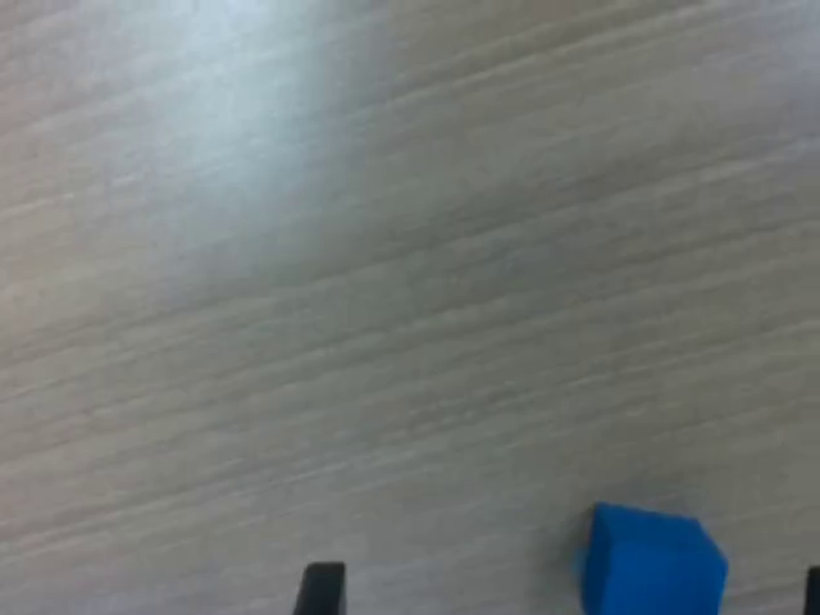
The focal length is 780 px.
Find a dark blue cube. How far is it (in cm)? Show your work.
Position in the image: (654, 563)
Edges: (587, 559), (725, 559)
Size in pixels = 725 - 587 = 138 px
True size ≈ 3.3 cm
Depth = focal length · true size / size in pixels = 780 · 3.3 / 138 = 18.7 cm
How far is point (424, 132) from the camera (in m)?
0.191
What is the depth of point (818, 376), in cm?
19.1
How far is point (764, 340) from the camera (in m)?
0.190
